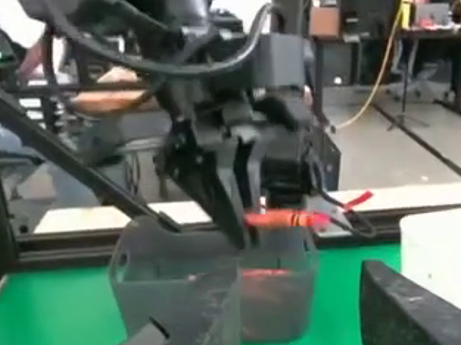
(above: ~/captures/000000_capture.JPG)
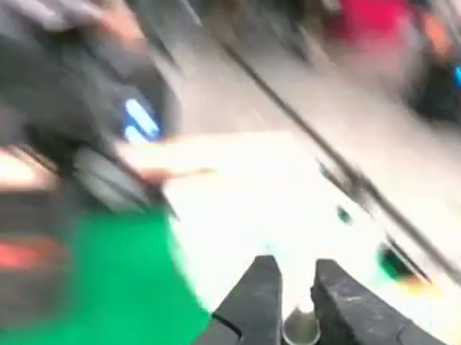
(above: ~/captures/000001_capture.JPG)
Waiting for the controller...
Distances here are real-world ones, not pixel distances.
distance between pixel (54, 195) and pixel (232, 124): 2501 millimeters.
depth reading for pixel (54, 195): 552 millimeters.
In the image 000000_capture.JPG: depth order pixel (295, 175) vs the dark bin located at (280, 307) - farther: Pixel (295, 175).
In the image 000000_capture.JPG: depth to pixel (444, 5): 3791 millimeters.
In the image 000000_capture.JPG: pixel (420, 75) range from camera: 4406 millimeters.
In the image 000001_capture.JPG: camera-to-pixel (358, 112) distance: 3514 millimeters.
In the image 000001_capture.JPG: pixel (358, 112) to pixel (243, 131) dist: 1049 millimeters.
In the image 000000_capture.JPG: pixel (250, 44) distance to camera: 300 millimeters.
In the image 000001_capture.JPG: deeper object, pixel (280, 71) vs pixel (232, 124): Pixel (280, 71).
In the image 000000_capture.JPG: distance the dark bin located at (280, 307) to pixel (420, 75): 4452 millimeters.
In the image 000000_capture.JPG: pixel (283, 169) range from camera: 584 millimeters.
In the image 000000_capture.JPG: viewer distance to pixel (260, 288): 425 millimeters.
